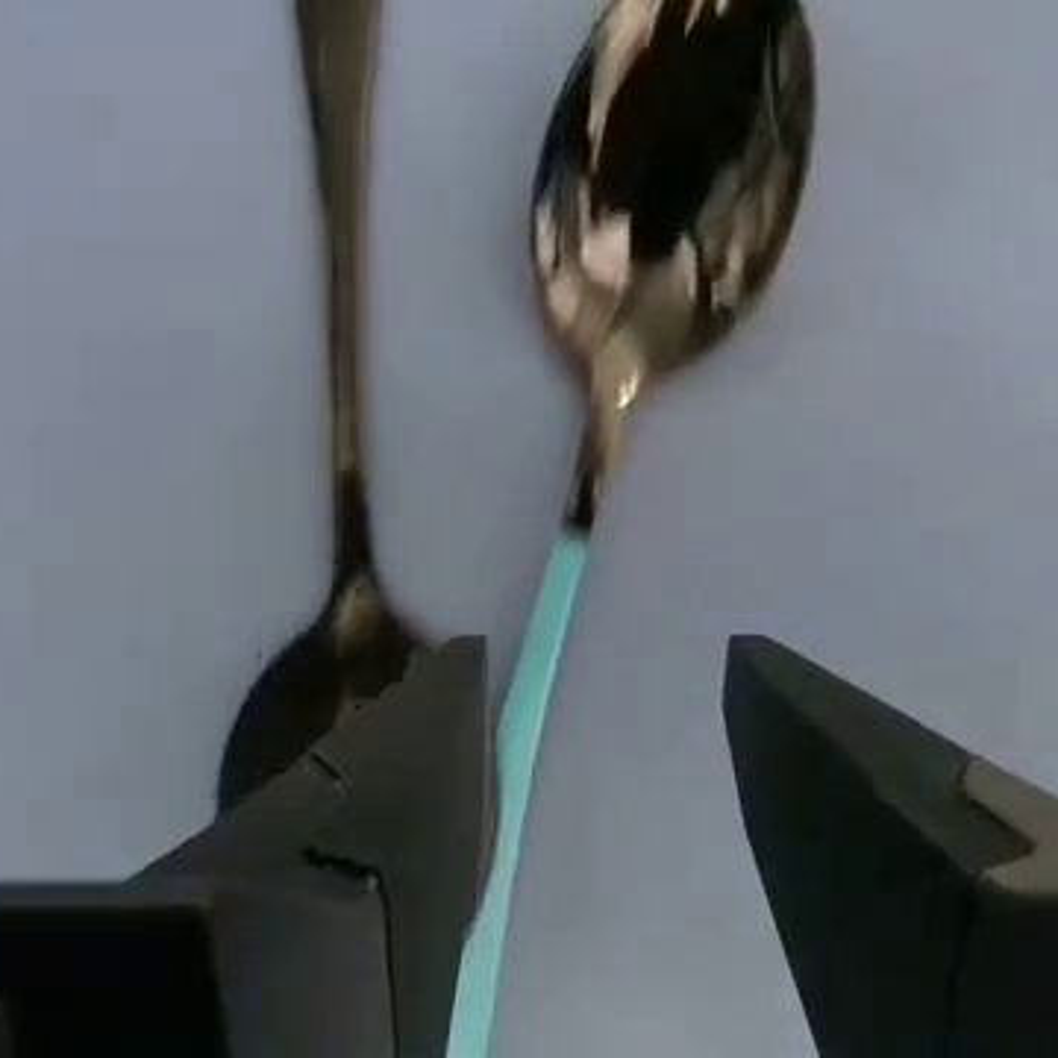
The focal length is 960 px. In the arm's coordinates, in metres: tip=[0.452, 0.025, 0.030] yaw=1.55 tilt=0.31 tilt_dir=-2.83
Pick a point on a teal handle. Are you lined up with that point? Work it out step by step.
Teal handle: at (545, 630)
Where the gripper would land: (639, 638)
Offset right in the image: about -0.013 m
Offset up in the image: about 0.001 m
Image right, in the arm's axes = (cos(yaw), sin(yaw)) = (cos(1.55), sin(1.55)) = (0.021, 1.000)
Image up, in the arm's axes = (-sin(yaw), cos(yaw)) = (-1.000, 0.021)
Move = offset right * image right + offset up * image up = -0.013 * (0.021, 1.000) + 0.001 * (-1.000, 0.021) = (-0.001, -0.013) m
Target = tip + move = (0.452, 0.025) + (-0.001, -0.013) = (0.451, 0.012) m
Distance to move = sqrt((-0.001)^2 + (-0.013)^2) = 0.013 m
Lined up (within 0.02 m)? 0.013 < 0.02, so yes
